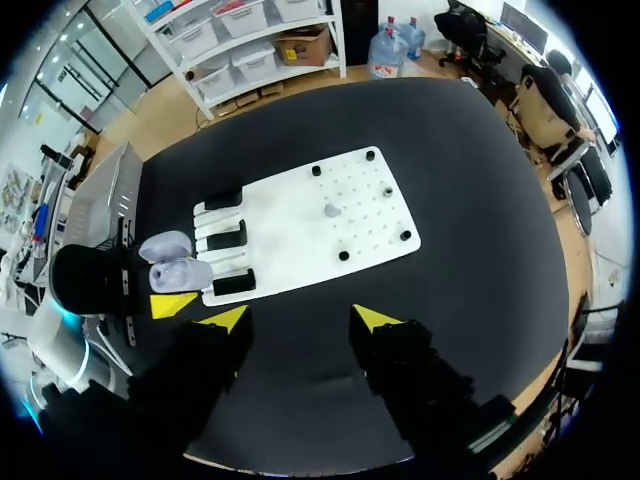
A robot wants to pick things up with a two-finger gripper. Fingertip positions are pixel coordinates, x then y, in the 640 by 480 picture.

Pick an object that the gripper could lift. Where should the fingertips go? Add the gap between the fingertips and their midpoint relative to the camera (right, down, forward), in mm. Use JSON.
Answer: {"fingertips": [[230, 226], [235, 256]], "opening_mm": 43, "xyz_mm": [-99, 11, 268]}

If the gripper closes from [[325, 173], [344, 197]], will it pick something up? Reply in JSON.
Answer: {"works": false, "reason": "misses"}

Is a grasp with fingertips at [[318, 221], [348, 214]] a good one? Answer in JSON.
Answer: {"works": true}

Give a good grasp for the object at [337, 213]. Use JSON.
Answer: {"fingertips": [[325, 230], [339, 206]]}

